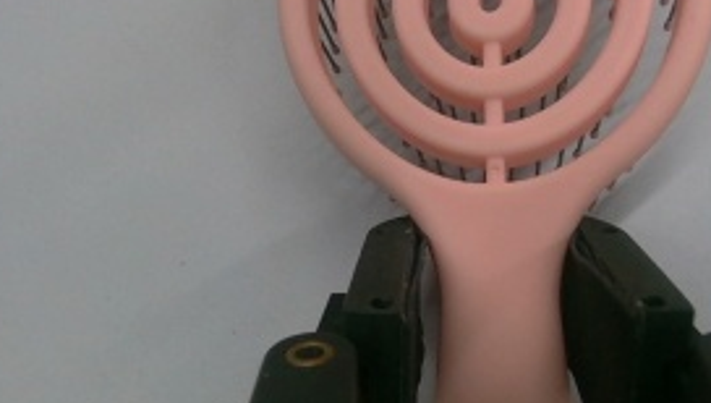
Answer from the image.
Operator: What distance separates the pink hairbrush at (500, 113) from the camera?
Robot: 3.2in
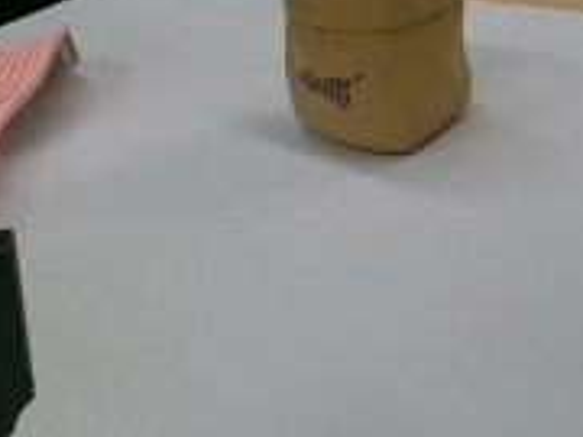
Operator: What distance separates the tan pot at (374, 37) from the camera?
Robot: 10.9in
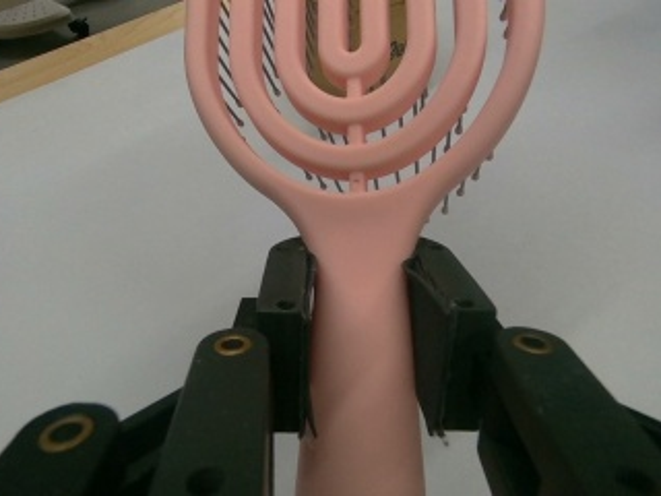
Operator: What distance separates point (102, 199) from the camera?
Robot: 9.8in
